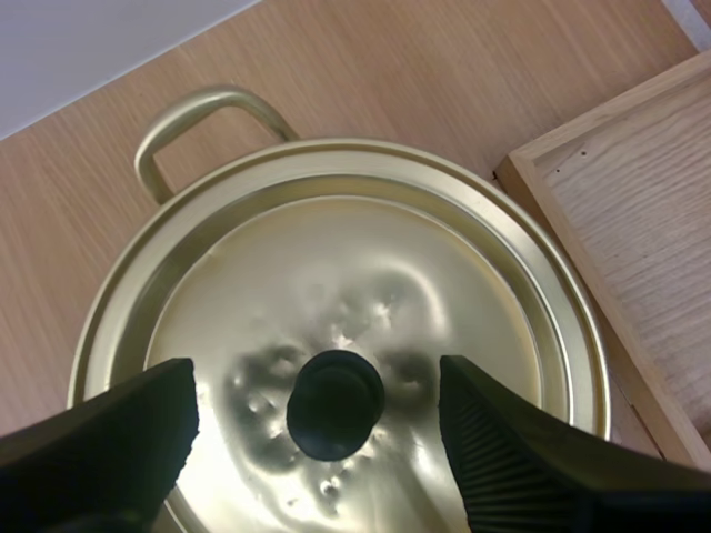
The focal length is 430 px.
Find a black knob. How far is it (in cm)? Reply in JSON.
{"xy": [336, 403], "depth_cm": 11.5}
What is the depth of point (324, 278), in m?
0.148
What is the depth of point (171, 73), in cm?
23.9
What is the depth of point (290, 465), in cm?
13.8
